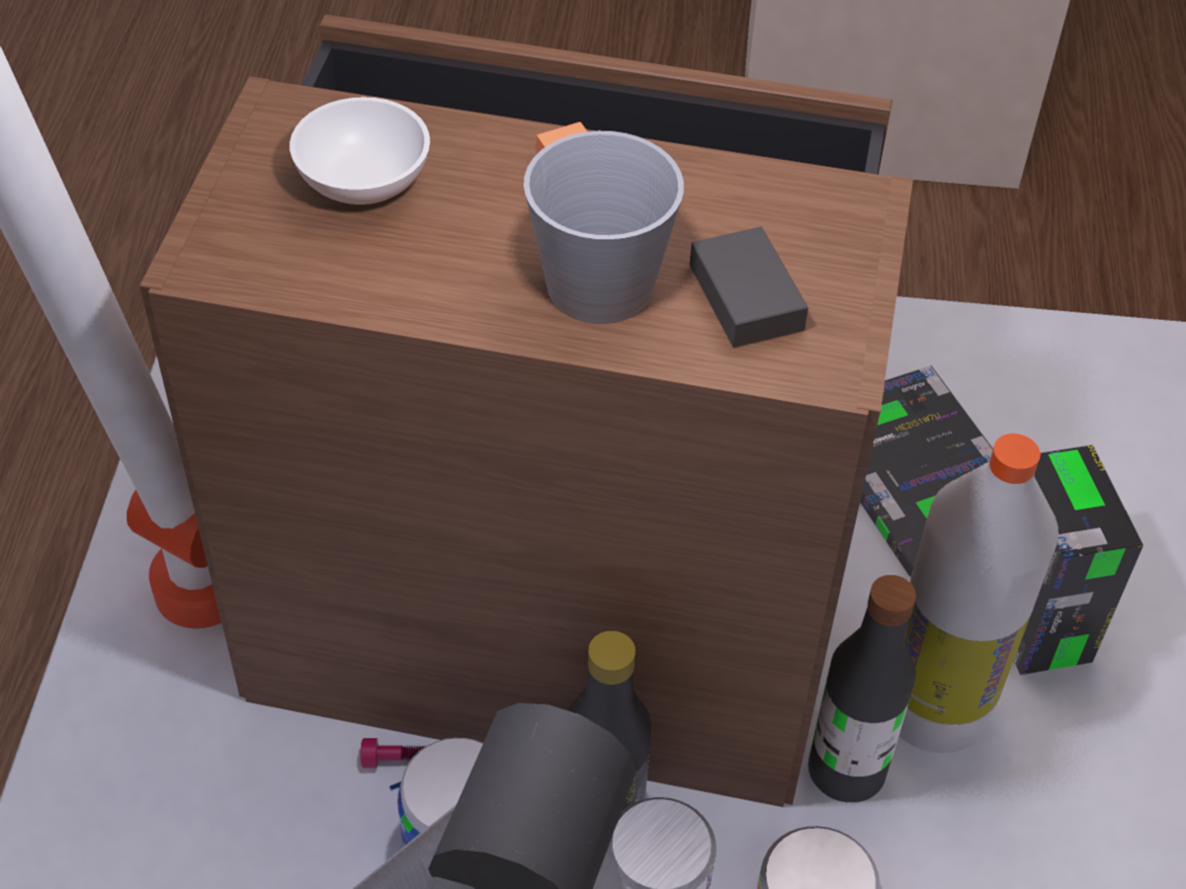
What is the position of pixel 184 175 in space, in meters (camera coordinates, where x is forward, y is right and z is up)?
(2.699, -0.616, 0.406)

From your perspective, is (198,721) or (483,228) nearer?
(483,228)

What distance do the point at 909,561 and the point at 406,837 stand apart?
48.5 cm

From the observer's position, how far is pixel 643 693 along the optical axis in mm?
1261

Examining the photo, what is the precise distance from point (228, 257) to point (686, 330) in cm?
27.5

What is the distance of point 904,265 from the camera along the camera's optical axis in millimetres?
2610

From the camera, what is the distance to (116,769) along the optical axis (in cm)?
134.8

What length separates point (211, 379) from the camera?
1.09 metres

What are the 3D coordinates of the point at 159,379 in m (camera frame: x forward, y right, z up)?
(1.599, -0.387, 0.058)

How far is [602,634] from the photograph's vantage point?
1160 mm

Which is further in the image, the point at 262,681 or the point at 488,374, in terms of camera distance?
the point at 262,681

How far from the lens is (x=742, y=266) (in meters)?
1.04

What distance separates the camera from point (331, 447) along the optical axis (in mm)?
1119

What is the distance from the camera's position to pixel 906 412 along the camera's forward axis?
5.171 ft

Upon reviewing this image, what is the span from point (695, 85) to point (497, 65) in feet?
0.45

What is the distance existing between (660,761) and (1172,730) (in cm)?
40.5

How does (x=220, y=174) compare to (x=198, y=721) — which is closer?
(x=220, y=174)
